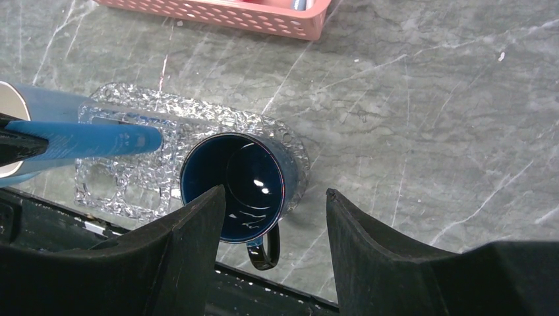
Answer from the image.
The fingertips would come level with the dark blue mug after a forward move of 10.6cm.
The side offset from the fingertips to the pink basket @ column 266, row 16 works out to 1.0cm left.
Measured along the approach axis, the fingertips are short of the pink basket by 16.1cm.
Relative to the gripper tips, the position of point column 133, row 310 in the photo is lower.
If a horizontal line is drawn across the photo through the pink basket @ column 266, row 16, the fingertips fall below it.
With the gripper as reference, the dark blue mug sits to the left.
